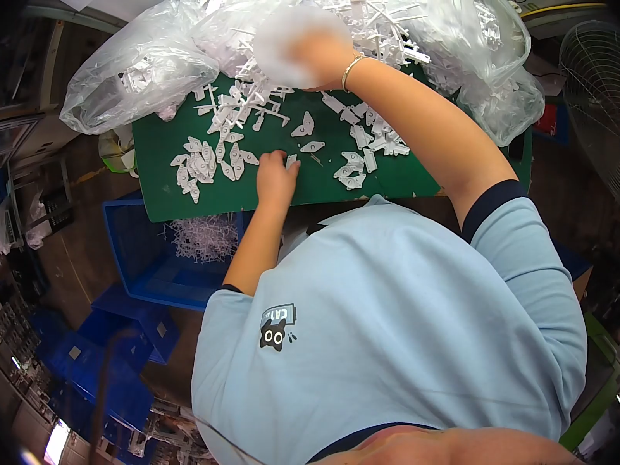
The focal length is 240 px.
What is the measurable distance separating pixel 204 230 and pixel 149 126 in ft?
2.095

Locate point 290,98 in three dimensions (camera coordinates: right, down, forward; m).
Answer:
(-0.044, -0.290, 0.458)

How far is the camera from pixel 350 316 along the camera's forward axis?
19.8 centimetres

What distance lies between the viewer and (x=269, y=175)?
1.443ft

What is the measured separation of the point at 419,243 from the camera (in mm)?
207

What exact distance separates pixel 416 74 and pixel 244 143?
452 mm

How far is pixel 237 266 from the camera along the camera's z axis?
1.340 ft

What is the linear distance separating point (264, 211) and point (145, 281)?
1.163m

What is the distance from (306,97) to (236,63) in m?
0.172

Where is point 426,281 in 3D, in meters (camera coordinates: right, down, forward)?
(0.099, 0.043, 0.183)

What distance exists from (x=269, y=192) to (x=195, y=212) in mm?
260

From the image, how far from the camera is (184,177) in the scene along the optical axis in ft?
1.721

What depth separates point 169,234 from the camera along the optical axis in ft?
4.641

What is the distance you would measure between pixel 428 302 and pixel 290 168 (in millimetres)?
377

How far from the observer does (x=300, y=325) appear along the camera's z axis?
0.215 m

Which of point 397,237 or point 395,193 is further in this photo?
point 395,193

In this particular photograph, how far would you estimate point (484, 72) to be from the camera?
27.3cm

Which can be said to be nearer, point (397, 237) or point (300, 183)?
point (397, 237)

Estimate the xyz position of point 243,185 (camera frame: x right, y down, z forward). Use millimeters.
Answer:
(-159, -111, 543)

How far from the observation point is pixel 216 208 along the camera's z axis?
0.563m
